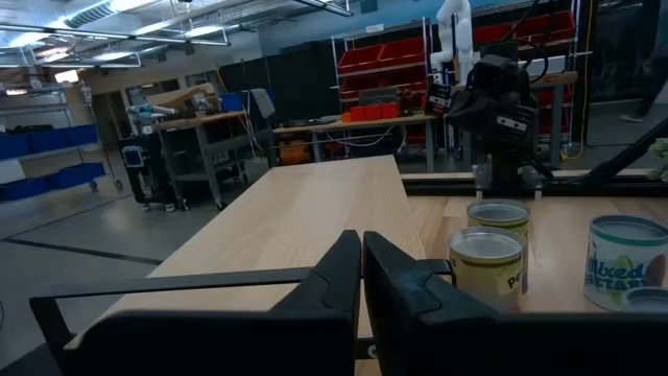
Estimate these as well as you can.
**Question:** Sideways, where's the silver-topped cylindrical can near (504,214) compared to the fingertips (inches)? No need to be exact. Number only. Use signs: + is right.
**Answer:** +7

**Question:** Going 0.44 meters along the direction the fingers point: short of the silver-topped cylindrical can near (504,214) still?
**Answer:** No

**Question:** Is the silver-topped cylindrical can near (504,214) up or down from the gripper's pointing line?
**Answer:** down

